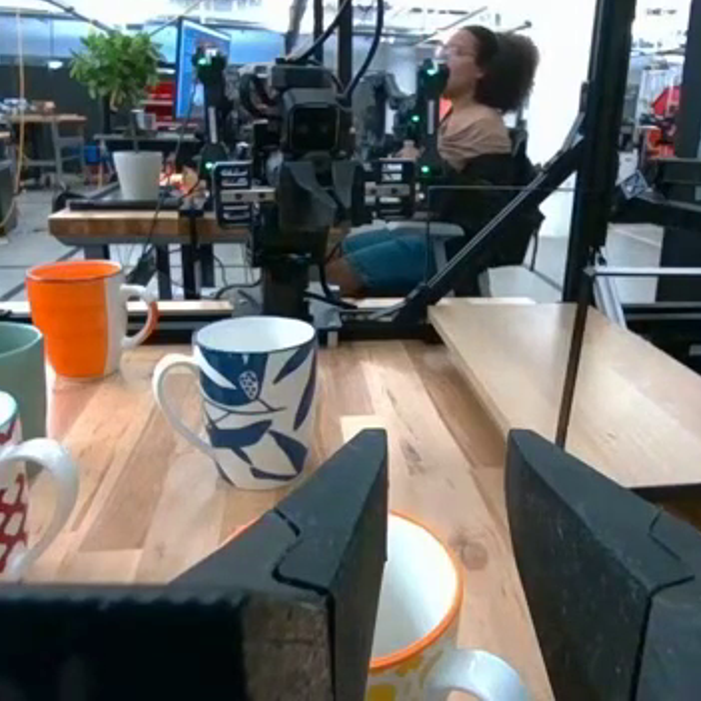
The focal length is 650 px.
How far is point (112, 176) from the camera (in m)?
2.040
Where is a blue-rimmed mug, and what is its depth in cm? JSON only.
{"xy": [252, 360], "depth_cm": 41.4}
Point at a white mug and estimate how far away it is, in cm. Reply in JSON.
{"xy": [420, 668], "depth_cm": 18.3}
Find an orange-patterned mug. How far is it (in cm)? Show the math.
Pixel: (78, 290)
Opposite edges: (84, 261), (107, 374)
Size in the image = √((107 − 84)² + (374 − 261)²) = 115 px
Real size ≈ 11.6 cm
Depth = focal length × real size / size in the image = 650 × 11.6 / 115 = 65.6 cm
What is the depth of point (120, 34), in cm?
171.8
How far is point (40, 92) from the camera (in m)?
4.979
